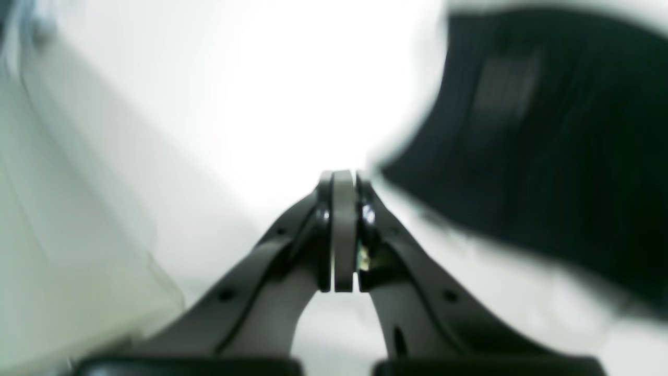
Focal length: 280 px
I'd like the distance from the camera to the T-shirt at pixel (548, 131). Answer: 19.9 centimetres
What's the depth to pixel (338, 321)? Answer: 28.4 centimetres
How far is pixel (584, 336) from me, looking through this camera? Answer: 19.9 centimetres
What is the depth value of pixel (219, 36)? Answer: 33.9 centimetres
